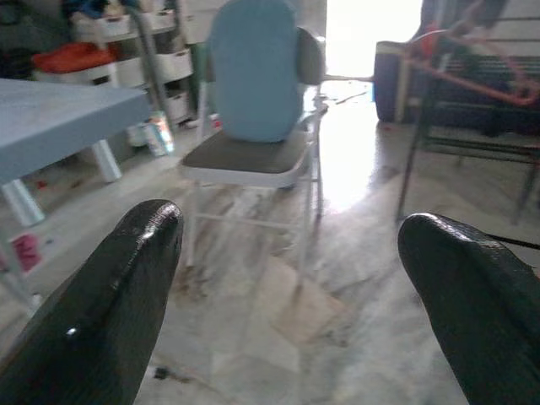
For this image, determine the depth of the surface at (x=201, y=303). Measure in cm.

106.6 centimetres

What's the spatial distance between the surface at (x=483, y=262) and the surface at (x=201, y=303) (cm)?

107.4 centimetres

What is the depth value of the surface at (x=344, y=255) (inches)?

47.4 inches

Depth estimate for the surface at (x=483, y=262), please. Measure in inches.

2.8 inches

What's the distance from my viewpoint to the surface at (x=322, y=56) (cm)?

102.1 centimetres

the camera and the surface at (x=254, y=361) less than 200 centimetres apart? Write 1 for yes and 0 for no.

1

